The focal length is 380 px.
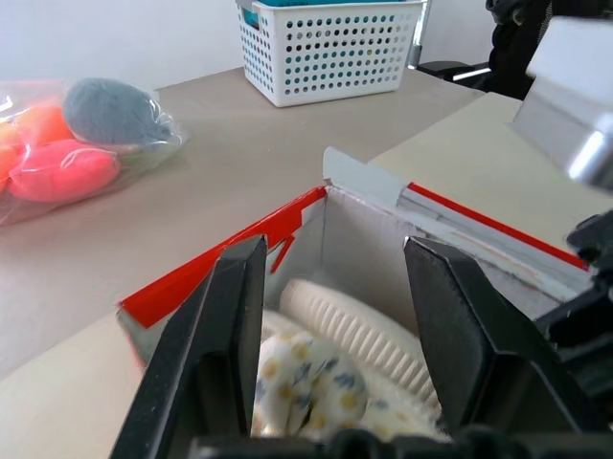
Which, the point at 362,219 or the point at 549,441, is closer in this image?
the point at 549,441

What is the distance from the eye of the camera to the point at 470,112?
0.555 m

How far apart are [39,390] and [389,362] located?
0.197 m

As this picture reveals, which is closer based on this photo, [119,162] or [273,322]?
[273,322]

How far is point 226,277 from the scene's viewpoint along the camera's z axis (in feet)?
0.244

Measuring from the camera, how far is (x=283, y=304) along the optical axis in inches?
8.70

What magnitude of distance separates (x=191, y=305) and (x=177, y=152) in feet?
1.279

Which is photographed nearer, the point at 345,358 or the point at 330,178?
the point at 345,358

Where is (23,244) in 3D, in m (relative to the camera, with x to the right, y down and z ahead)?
(-0.232, 0.010, 0.306)

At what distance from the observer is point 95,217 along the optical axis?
337mm

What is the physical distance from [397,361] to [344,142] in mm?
324

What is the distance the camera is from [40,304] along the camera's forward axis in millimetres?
261

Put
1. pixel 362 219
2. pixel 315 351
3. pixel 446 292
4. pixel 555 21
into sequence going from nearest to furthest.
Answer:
pixel 446 292 → pixel 555 21 → pixel 315 351 → pixel 362 219

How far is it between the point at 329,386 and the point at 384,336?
0.135ft

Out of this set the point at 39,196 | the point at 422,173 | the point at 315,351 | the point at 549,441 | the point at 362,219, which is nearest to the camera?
the point at 549,441

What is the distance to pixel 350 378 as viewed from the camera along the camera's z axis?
0.547ft

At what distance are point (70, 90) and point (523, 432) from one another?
41.2 cm

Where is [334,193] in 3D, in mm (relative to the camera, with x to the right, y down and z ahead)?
(18, -23, 232)

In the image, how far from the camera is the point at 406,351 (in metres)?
0.185

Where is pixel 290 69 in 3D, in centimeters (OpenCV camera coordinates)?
(-1.9, -20.9, 48.2)

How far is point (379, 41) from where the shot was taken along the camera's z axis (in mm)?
507

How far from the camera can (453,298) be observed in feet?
0.236

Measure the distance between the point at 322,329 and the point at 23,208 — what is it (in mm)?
288
